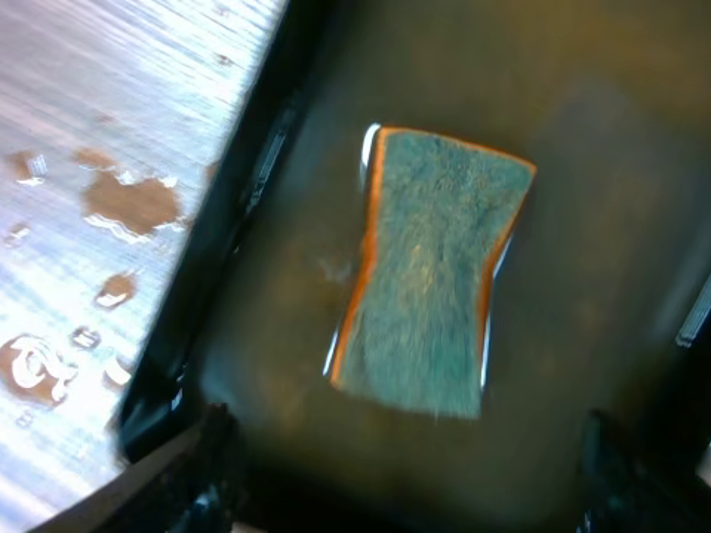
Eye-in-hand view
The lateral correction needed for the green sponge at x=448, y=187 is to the right.
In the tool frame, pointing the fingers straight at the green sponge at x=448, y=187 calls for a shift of 1.2 cm right and 2.8 cm up.
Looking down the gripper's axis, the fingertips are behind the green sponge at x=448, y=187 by 7.8 cm.
